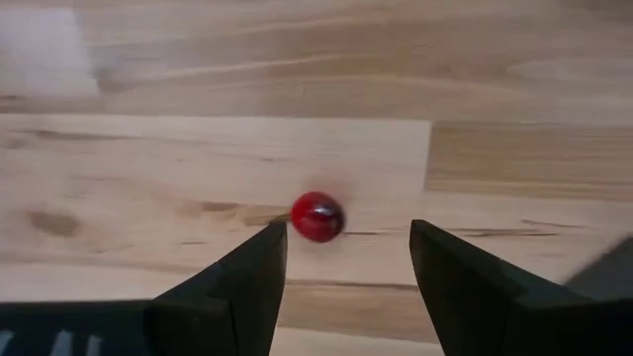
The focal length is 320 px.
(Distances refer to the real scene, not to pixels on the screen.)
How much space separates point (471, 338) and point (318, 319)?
134 mm

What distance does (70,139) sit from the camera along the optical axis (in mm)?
156

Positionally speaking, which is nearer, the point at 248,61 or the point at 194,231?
the point at 248,61

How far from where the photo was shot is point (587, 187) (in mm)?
132

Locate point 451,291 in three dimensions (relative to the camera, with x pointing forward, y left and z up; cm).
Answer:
(7.8, -3.1, -2.7)

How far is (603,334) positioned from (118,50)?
0.169 meters

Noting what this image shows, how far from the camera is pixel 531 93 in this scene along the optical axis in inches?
4.71

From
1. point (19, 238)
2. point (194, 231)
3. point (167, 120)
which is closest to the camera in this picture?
point (167, 120)

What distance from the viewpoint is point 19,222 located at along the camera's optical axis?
0.188m

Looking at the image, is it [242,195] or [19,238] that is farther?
[19,238]

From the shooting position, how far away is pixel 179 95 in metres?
0.138

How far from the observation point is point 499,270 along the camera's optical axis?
69 millimetres

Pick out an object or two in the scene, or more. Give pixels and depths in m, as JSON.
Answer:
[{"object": "glossy dark red berry", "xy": [316, 216], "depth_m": 0.136}]

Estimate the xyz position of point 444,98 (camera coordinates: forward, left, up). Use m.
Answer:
(0.125, -0.048, 0.031)

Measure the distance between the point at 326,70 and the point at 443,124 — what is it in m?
0.051

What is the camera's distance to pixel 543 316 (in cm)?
5.0

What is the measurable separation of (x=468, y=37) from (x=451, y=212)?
0.241 ft

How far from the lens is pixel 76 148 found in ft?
0.519
